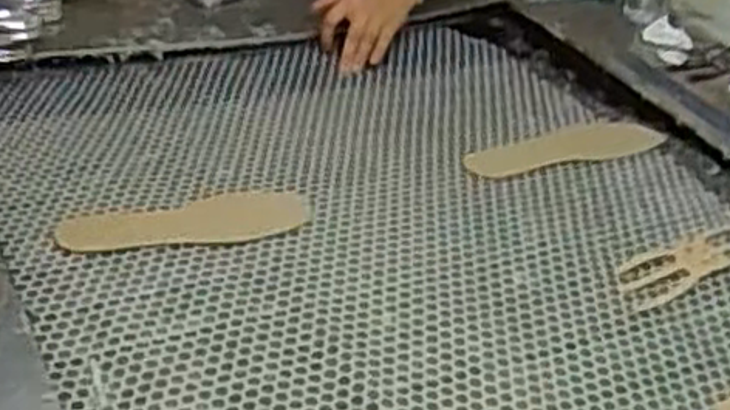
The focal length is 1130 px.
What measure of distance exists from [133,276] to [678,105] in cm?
72.3

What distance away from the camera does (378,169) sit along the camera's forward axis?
4.275 ft

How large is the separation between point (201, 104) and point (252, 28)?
16.8 centimetres

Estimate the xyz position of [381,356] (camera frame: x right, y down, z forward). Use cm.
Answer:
(1.4, 13.8, 103.2)

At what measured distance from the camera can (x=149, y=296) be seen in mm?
1058

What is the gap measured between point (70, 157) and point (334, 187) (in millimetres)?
301

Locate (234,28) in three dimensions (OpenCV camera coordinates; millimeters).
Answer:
(-181, -245, 1549)

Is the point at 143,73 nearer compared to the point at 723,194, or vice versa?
the point at 723,194

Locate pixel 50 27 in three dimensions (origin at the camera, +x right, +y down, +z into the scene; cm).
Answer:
(-40.3, -22.8, 141.8)

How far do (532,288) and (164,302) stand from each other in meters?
0.360

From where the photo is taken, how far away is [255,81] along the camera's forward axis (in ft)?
4.873

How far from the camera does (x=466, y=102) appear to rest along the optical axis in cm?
146.8

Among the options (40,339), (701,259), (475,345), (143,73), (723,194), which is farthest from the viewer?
(143,73)

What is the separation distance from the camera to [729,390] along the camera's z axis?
1.026 meters

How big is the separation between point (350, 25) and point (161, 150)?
36.1 cm

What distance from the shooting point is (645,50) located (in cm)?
154.2

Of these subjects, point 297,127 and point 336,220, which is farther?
point 297,127

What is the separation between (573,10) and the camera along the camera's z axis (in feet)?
5.432

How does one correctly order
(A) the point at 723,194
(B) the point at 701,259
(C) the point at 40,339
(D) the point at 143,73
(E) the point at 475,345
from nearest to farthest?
1. (C) the point at 40,339
2. (E) the point at 475,345
3. (B) the point at 701,259
4. (A) the point at 723,194
5. (D) the point at 143,73

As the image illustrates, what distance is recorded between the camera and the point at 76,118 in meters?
1.345

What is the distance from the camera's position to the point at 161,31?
1.500 meters

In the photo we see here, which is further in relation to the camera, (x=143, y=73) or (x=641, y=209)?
(x=143, y=73)

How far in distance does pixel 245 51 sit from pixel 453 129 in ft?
1.040
